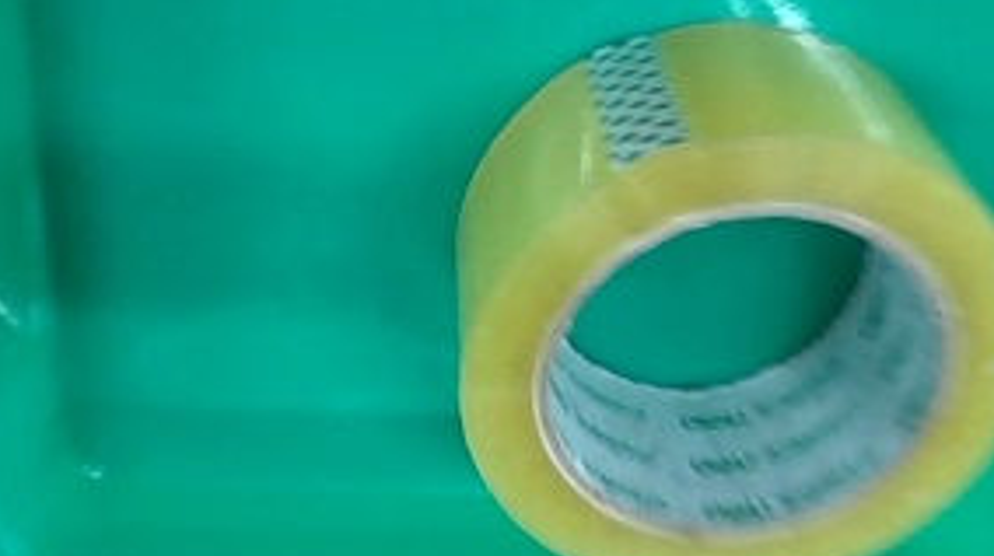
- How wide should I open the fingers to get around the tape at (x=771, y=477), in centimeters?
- The tape at (x=771, y=477): about 10.8 cm.
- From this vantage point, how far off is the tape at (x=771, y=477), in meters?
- Estimated at 0.294 m.
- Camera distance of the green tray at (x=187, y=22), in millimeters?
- Looks like 272 mm.
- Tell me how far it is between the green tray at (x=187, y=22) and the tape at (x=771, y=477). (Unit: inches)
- I get 6.2 in.
